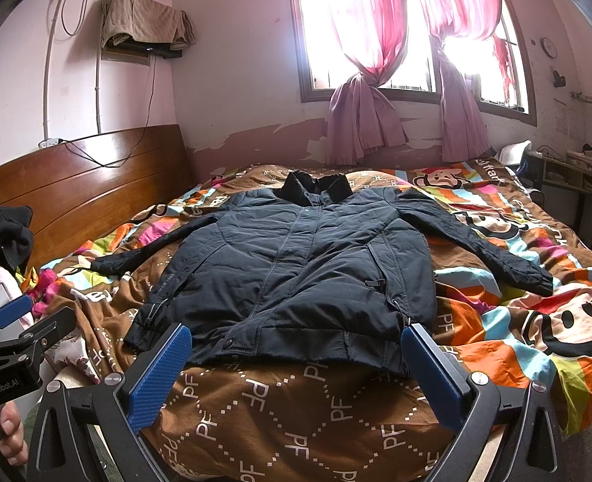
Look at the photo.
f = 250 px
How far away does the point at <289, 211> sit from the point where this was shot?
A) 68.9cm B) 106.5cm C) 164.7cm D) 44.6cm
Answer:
A)
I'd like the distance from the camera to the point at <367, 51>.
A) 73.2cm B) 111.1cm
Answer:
B)
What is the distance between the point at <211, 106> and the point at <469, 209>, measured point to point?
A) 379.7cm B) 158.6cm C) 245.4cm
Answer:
B)
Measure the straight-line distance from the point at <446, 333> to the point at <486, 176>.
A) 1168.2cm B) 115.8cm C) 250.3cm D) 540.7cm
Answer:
B)
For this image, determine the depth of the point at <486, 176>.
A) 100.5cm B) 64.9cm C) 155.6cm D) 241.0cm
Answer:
A)
